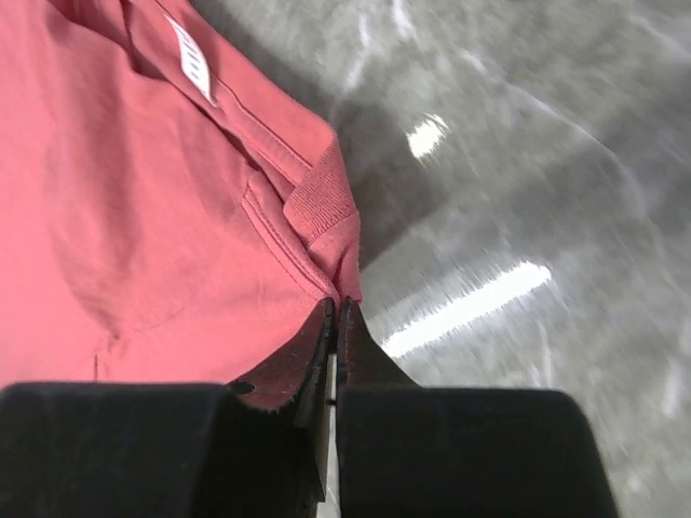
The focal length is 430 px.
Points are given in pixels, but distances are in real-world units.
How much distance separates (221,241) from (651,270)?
0.19m

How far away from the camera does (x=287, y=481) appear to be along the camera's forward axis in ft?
0.20

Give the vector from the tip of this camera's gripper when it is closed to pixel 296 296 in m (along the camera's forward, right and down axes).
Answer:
(0.058, -0.023, 0.001)

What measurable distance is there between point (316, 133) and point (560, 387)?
0.15 metres

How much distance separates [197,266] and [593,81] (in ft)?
0.67

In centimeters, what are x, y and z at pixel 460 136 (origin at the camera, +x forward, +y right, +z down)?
(16.1, 4.0, -4.6)

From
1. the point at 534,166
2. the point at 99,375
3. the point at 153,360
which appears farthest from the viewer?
the point at 99,375

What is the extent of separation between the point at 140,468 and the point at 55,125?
0.897 feet

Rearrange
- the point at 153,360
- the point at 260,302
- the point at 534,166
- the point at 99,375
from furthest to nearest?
1. the point at 99,375
2. the point at 153,360
3. the point at 260,302
4. the point at 534,166

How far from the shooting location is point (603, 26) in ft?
0.42

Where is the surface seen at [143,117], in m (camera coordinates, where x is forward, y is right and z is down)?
(0.218, -0.109, -0.072)

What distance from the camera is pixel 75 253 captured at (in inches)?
10.67

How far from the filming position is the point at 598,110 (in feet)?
0.45

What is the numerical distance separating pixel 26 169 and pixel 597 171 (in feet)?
1.04

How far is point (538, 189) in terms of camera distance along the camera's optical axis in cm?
15.6

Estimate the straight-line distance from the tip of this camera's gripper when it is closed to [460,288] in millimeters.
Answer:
63

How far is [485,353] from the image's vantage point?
0.19 metres

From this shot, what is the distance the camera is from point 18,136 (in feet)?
0.85

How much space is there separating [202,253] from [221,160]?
5.5cm

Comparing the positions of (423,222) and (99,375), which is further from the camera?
(99,375)

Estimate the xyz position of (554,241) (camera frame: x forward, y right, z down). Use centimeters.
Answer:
(16.0, 7.6, -0.6)

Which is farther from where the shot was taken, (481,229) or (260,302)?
(260,302)

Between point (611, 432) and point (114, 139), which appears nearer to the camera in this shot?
point (611, 432)

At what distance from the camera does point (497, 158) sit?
158 millimetres

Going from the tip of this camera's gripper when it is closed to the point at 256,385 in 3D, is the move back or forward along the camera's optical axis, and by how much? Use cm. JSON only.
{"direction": "back", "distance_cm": 7.4}

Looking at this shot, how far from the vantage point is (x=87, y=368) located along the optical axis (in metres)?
0.32

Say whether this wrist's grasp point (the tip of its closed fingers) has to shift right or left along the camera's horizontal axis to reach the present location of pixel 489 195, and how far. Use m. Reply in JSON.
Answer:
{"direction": "right", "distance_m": 0.058}
